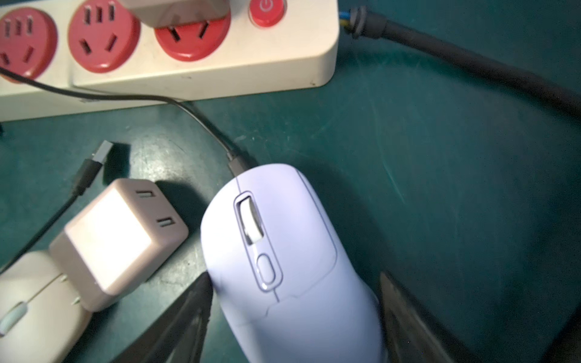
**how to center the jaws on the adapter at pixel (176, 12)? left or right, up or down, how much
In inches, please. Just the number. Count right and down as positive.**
[-2.0, -4.2]

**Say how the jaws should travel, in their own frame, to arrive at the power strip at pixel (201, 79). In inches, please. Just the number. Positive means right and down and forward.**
[-1.8, -3.2, 2.0]

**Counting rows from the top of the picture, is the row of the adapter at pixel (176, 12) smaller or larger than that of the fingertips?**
Smaller.

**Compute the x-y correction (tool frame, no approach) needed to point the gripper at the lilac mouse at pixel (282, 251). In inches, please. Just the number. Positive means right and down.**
[-0.1, -1.1]

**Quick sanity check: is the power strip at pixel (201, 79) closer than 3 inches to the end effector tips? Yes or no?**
No.

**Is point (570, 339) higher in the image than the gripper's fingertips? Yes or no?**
No.

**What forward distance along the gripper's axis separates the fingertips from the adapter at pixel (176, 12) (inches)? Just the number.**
1.7

